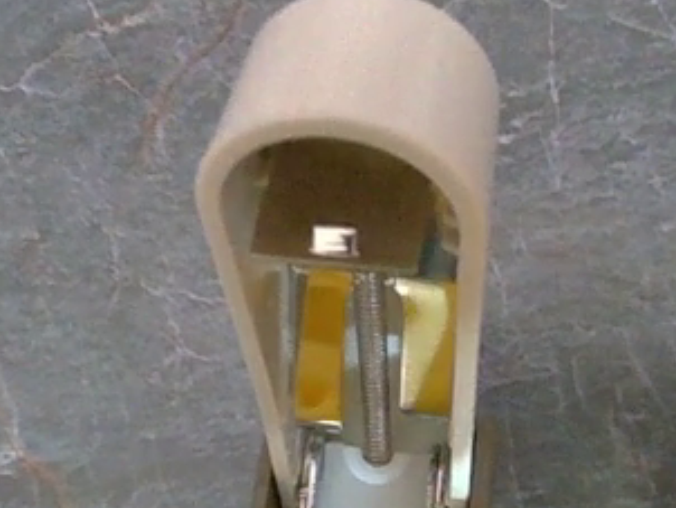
i need the depth for the spot at column 524, row 54
Measure in centimeters.
Roughly 13.0cm
i need the depth for the spot at column 133, row 222
Measure in centimeters.
Roughly 13.6cm
i need the depth for the spot at column 659, row 52
Measure in centimeters.
Roughly 12.7cm
i need the depth for the spot at column 428, row 412
Measure in centimeters.
Roughly 9.4cm
